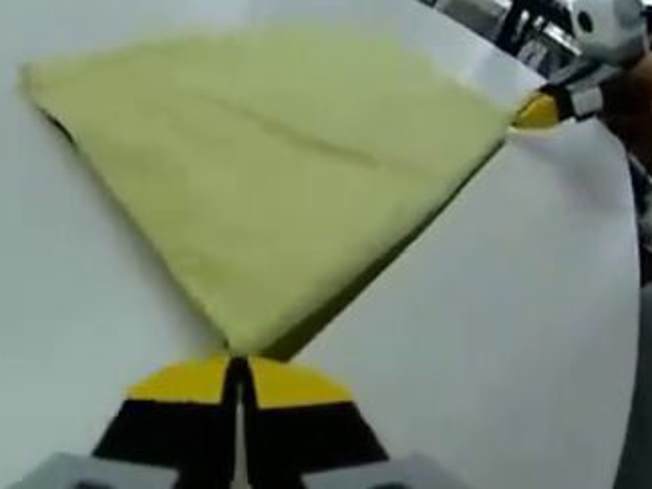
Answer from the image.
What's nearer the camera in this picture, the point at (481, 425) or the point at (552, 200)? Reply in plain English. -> The point at (481, 425).
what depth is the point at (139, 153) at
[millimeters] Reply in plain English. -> The depth is 186 millimetres.
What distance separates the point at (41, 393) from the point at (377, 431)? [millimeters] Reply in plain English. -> roughly 116 millimetres
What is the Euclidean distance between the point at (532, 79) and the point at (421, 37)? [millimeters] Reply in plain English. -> Somewhere around 265 millimetres.
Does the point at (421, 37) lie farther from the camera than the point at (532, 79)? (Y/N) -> N.
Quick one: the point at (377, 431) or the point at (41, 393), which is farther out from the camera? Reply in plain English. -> The point at (377, 431) is further away.
